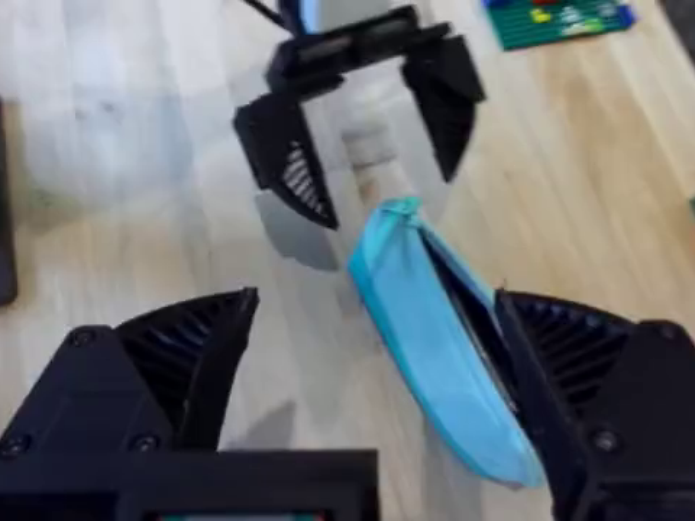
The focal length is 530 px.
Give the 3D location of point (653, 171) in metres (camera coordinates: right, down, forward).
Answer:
(0.308, -0.090, 0.518)

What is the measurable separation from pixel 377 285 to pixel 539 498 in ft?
0.684

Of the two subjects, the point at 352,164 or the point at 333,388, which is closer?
the point at 333,388

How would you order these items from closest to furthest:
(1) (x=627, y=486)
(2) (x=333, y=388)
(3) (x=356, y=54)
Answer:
(1) (x=627, y=486)
(3) (x=356, y=54)
(2) (x=333, y=388)

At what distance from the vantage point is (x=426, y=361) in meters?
0.389

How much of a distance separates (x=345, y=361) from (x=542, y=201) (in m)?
0.241

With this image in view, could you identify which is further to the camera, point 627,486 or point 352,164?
point 352,164

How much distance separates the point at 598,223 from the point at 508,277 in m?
0.110

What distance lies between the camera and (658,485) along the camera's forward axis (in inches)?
3.81

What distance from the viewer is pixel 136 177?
0.474 metres

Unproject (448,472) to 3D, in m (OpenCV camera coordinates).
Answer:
(0.078, 0.165, 0.411)

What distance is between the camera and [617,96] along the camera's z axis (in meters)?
0.546

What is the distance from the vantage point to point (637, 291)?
47.3cm

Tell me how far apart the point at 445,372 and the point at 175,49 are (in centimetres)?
39.8

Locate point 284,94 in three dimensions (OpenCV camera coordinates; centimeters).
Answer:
(-4.0, -10.6, 33.8)

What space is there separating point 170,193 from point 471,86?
0.890 ft

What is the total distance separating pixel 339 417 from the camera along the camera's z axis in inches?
16.49

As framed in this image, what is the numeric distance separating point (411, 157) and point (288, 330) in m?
0.201

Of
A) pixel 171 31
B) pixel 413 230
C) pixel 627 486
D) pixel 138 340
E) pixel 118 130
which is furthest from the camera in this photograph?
pixel 171 31

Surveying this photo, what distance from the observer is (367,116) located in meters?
0.513

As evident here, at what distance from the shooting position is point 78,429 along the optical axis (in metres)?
0.115

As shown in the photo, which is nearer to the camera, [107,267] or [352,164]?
[107,267]

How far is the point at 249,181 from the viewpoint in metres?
0.481
